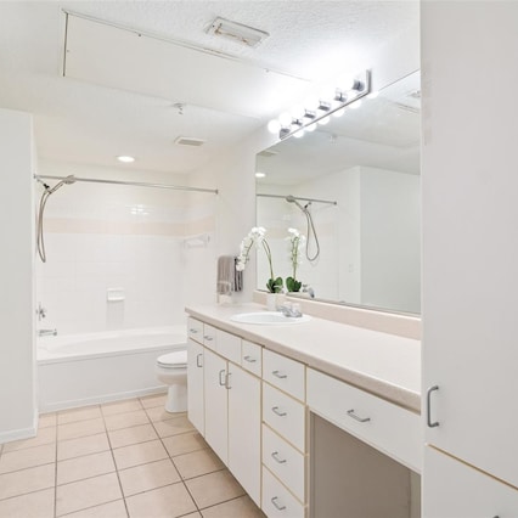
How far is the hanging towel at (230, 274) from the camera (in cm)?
328.5
